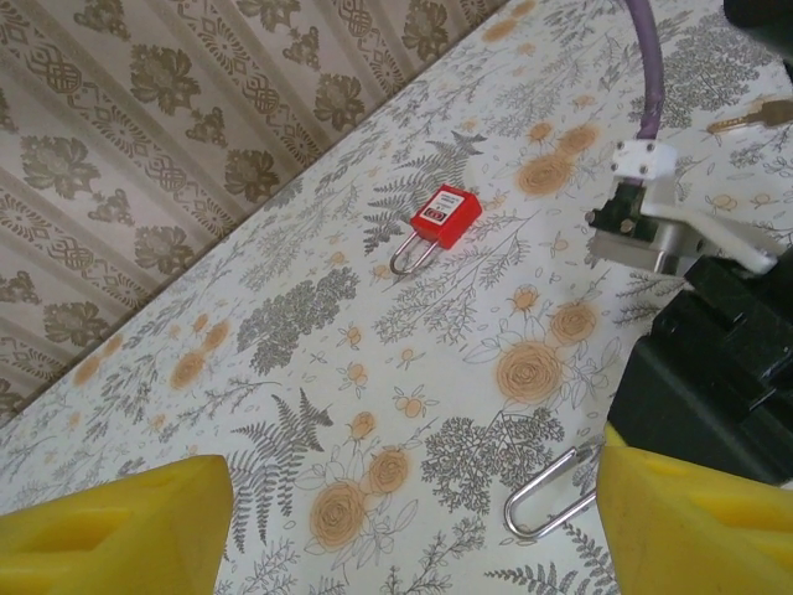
How far does the red padlock sit from the gripper fingertips? [millimetres] Reply in plain English. -> My estimate: 308 mm.
How far does the key at (766, 114) sit from the gripper fingertips? [millimetres] Reply in plain English. -> My estimate: 366 mm.
